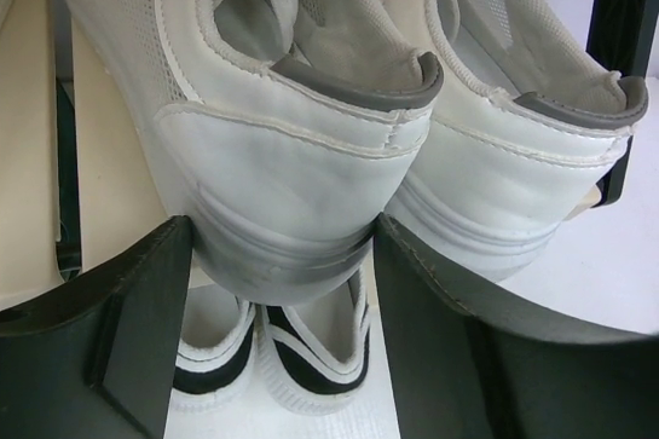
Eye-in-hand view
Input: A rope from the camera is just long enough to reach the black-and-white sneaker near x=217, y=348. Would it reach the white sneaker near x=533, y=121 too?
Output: Yes.
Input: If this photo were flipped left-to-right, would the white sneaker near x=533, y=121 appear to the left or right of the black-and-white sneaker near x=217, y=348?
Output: Left.
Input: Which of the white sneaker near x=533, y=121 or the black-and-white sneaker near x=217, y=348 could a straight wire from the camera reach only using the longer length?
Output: The black-and-white sneaker.
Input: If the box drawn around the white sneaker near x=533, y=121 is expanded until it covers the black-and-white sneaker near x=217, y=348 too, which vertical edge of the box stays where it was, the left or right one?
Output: Right.
